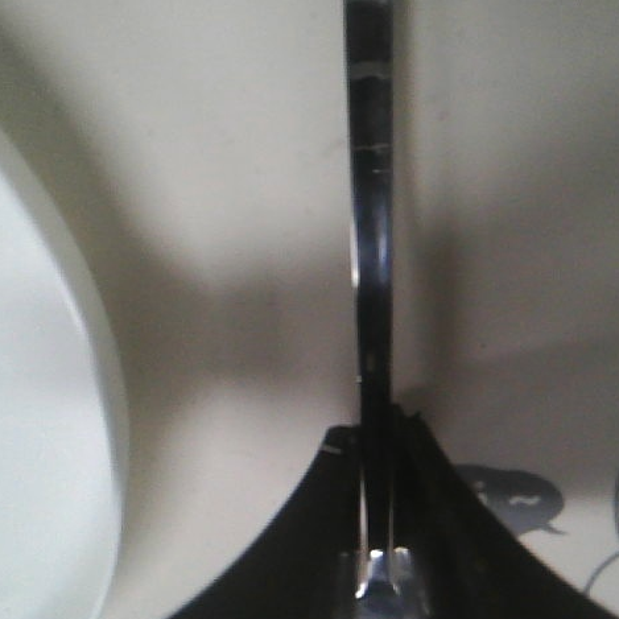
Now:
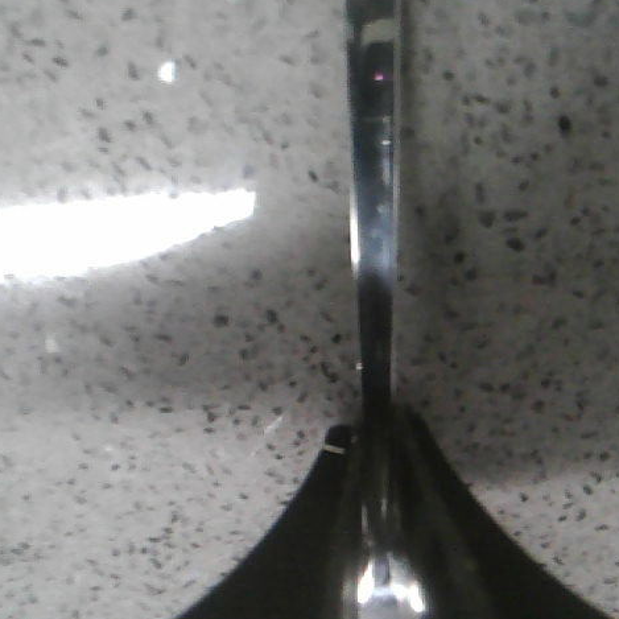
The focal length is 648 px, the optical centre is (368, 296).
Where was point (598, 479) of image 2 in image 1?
out of view
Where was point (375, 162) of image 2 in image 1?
moved
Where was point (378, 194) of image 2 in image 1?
moved
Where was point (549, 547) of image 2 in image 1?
out of view
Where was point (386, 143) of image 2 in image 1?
moved
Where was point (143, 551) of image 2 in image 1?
out of view
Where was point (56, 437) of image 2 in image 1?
out of view
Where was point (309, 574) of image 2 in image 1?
on the gripper
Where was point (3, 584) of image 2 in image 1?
out of view
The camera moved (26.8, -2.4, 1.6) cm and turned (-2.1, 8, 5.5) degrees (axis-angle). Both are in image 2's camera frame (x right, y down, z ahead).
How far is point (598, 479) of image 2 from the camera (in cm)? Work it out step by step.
In image 1: out of view, so can't triangulate
Depth by eye ≈ 13.2 cm
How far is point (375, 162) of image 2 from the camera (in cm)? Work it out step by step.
In image 1: it moved, so can't triangulate
Depth by eye ≈ 10.5 cm
